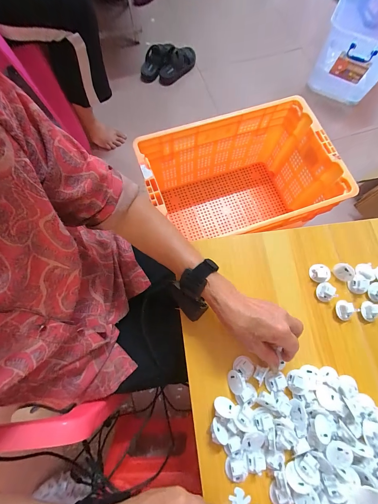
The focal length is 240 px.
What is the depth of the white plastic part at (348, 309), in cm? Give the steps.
Edges: (336, 302), (351, 316)
Physical size: about 3.5 cm
Size in the image = sqrt((351 - 336)^2 + (316 - 302)^2) = 21 px
Distance = focal length * physical size / size in the image = 240 * 3.5 / 21 = 40.0 cm
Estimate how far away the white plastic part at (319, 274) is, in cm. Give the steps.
Edges: (308, 273), (331, 273)
Physical size: about 3.9 cm
Size in the image = 331 - 308 = 23 px
Distance = focal length * physical size / size in the image = 240 * 3.9 / 23 = 40.7 cm
